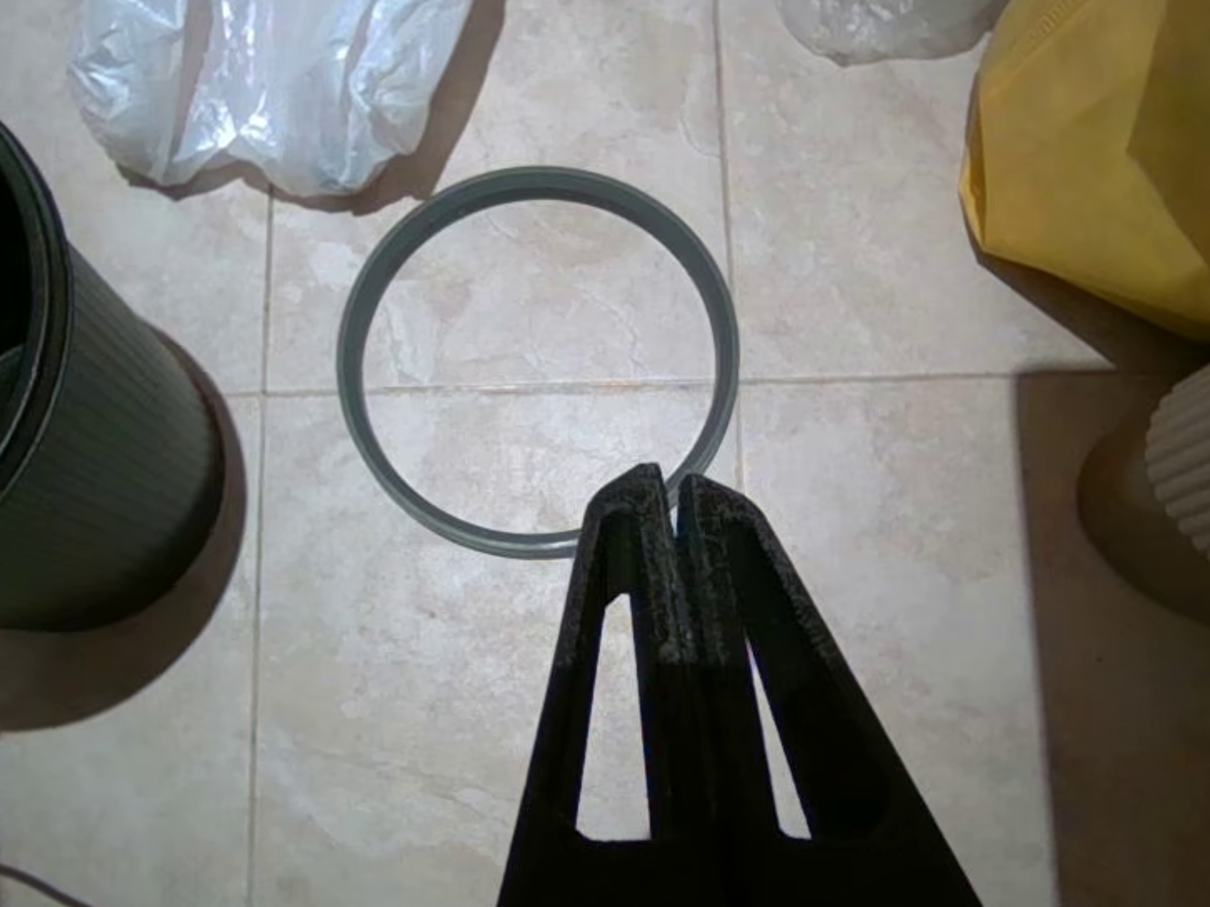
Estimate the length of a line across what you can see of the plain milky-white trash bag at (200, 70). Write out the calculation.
Actual size ≈ 23.3 cm
Edges: (69, 70), (442, 70)
Size in pixels = 442 − 69 = 373 px
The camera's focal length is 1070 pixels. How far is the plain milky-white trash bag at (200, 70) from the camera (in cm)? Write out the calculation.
Distance from the camera = focal length × actual size ÷ size in pixels = 1070 × 23.3 ÷ 373 = 66.8 cm
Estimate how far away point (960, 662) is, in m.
0.659
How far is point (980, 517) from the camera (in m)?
0.672
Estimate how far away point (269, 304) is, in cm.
70.2
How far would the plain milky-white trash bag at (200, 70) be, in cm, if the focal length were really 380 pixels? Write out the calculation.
Distance from the camera = focal length × actual size ÷ size in pixels = 380 × 23.3 ÷ 373 = 23.7 cm
